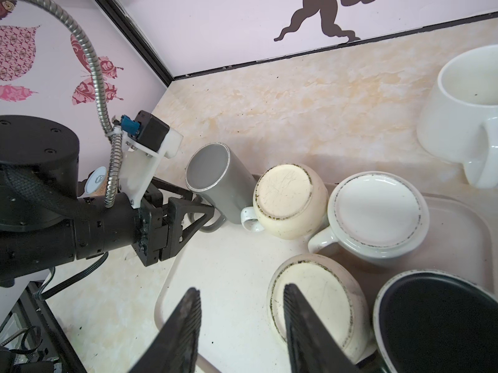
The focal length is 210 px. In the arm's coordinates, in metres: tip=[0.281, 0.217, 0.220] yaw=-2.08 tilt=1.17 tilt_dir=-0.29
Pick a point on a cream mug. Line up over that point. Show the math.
Cream mug: pixel (284, 190)
Spot straight below the gripper: (319, 324)
Offset right in the image ≈ 0.005 m, ignoring height (the point only appears left of the landing spot because of the viewpoint)
Offset up in the image ≈ 0.115 m
Image right, in the arm's axes = (cos(yaw), sin(yaw)) = (cos(-2.08), sin(-2.08)) = (-0.487, -0.873)
Image up, in the arm's axes = (-sin(yaw), cos(yaw)) = (0.873, -0.487)
Move = offset right × image right + offset up × image up = 0.005 × (-0.487, -0.873) + 0.115 × (0.873, -0.487) = (0.098, -0.060) m
Goal = tip + move = (0.281, 0.217) + (0.098, -0.060) = (0.379, 0.157) m
Length of the move = √(0.098² + (-0.060)²) = 0.115 m
Lined up before moving (within 0.02 m)? 0.115 ≥ 0.02, so no
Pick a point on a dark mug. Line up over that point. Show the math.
Dark mug: pixel (452, 322)
Spot straight below the gripper: (319, 324)
Offset right in the image ≈ 0.098 m
Offset up in the image ≈ -0.007 m
Image right, in the arm's axes = (cos(yaw), sin(yaw)) = (cos(-2.08), sin(-2.08)) = (-0.487, -0.873)
Image up, in the arm's axes = (-sin(yaw), cos(yaw)) = (0.873, -0.487)
Move = offset right × image right + offset up × image up = 0.098 × (-0.487, -0.873) + (-0.007) × (0.873, -0.487) = (-0.054, -0.082) m
Goal = tip + move = (0.281, 0.217) + (-0.054, -0.082) = (0.227, 0.135) m
Length of the move = √((-0.054)² + (-0.082)²) = 0.098 m
Lined up before moving (within 0.02 m)? 0.098 ≥ 0.02, so no
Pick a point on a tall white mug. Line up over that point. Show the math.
Tall white mug: pixel (483, 106)
Spot straight below the gripper: (319, 324)
Offset right in the image ≈ 0.198 m
Offset up in the image ≈ 0.145 m
Image right, in the arm's axes = (cos(yaw), sin(yaw)) = (cos(-2.08), sin(-2.08)) = (-0.487, -0.873)
Image up, in the arm's axes = (-sin(yaw), cos(yaw)) = (0.873, -0.487)
Move = offset right × image right + offset up × image up = 0.198 × (-0.487, -0.873) + 0.145 × (0.873, -0.487) = (0.030, -0.243) m
Goal = tip + move = (0.281, 0.217) + (0.030, -0.243) = (0.311, -0.026) m
Length of the move = √(0.030² + (-0.243)²) = 0.245 m
Lined up before moving (within 0.02 m)? 0.245 ≥ 0.02, so no
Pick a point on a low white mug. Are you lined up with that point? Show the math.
Low white mug: pixel (377, 213)
Spot straight below the gripper: (319, 324)
Offset right in the image ≈ 0.086 m
Offset up in the image ≈ 0.074 m
Image right, in the arm's axes = (cos(yaw), sin(yaw)) = (cos(-2.08), sin(-2.08)) = (-0.487, -0.873)
Image up, in the arm's axes = (-sin(yaw), cos(yaw)) = (0.873, -0.487)
Move = offset right × image right + offset up × image up = 0.086 × (-0.487, -0.873) + 0.074 × (0.873, -0.487) = (0.023, -0.111) m
Goal = tip + move = (0.281, 0.217) + (0.023, -0.111) = (0.304, 0.106) m
Length of the move = √(0.023² + (-0.111)²) = 0.113 m
Lined up (within 0.02 m)? 0.113 ≥ 0.02, so no
